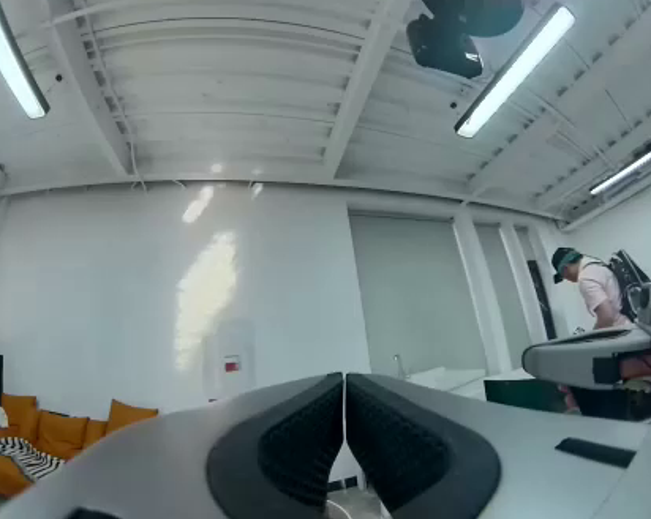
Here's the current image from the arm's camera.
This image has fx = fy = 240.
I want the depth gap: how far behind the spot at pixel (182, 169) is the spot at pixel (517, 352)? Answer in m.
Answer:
0.60 metres
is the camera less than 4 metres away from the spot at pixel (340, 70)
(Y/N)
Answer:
Y
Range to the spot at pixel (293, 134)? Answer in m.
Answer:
1.98 metres
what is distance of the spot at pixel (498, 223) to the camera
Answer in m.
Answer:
3.37 metres
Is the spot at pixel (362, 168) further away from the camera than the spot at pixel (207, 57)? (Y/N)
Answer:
Y
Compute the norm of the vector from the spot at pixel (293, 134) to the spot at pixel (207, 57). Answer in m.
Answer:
0.93 metres
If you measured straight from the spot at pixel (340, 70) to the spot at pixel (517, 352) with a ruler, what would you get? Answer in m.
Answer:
3.87 metres
